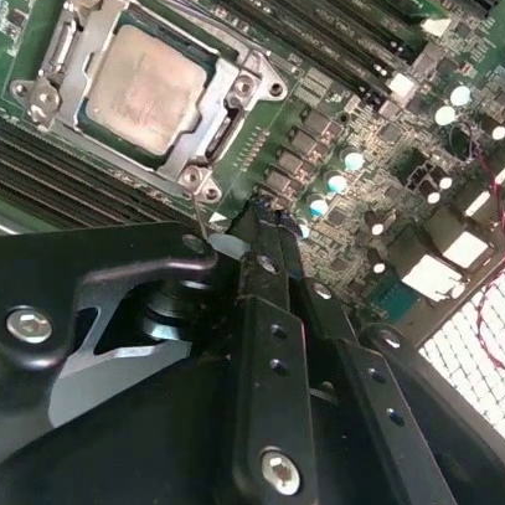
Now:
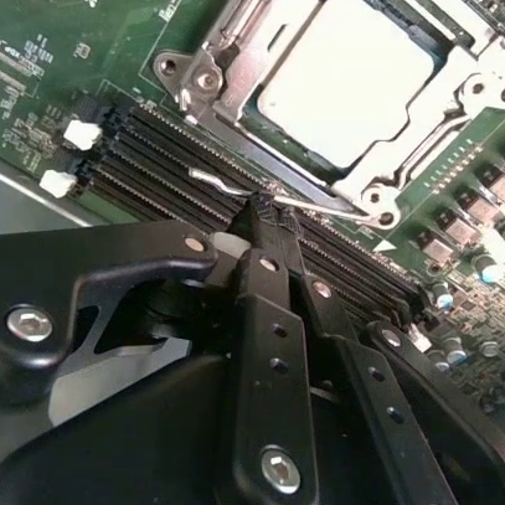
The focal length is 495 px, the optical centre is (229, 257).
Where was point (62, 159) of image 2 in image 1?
out of view
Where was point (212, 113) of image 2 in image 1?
[59, 122]
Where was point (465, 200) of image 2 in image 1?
[267, 174]
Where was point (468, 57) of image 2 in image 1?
[230, 66]
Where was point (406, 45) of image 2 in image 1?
[182, 60]
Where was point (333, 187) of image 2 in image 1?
[158, 172]
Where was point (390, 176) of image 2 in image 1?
[200, 159]
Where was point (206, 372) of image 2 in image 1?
on the gripper
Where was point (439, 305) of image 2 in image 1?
hidden
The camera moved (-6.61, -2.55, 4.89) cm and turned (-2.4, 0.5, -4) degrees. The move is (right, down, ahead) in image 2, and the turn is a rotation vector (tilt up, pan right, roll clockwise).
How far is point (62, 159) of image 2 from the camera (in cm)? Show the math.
Match in image 1: out of view, so can't triangulate
Depth ≈ 15.9 cm
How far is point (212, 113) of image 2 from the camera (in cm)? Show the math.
Match in image 1: (59, 122)
Lens distortion: small
With the camera's turn undone = (59, 122) rotated by (2.4, -0.5, 4) degrees = (63, 87)
Disparity in x = 63 - 212 = -149 px
Pixels from centre = 63 - 229 = -166 px
Depth = (focal length × move right - pixels from centre × move ahead) / disparity = (495 × (-6.61) - (-166) × 4.89) / (-149) = (-3271.95 - (-811.74)) / (-149) = -2460.21 / (-149) = 16.5 cm
